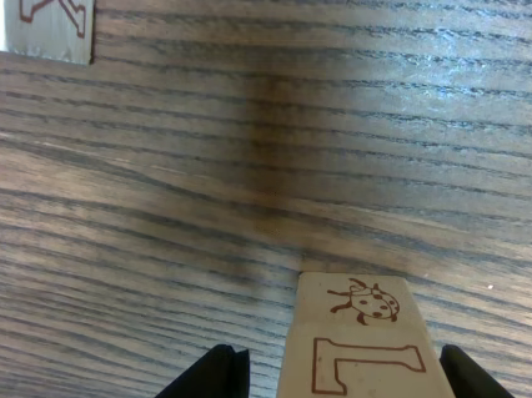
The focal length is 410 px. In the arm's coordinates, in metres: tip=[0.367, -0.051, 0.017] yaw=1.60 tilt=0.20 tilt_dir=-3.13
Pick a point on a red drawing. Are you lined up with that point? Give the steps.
Red drawing: at (332, 353)
Spot straight below the gripper: (324, 321)
Gap right in the picture ≈ 0.001 m
Gap up in the picture ≈ 0.013 m (measured in the arm's xy plane; from this camera angle, the point appears below the landing spot)
Picture right, in the arm's axes = (cos(yaw), sin(yaw)) = (cos(1.60), sin(1.60)) = (-0.029, 1.000)
Picture up, in the arm's axes = (-sin(yaw), cos(yaw)) = (-1.000, -0.029)
Move = gap right * picture right + gap up * picture up = 0.001 * (-0.029, 1.000) + 0.013 * (-1.000, -0.029) = (-0.013, 0.001) m
New position = tip + move = (0.367, -0.051) + (-0.013, 0.001) = (0.354, -0.050) m
Distance to move = sqrt((-0.013)^2 + 0.001^2) = 0.013 m
Lined up (within 0.02 m)? 0.013 < 0.02, so yes
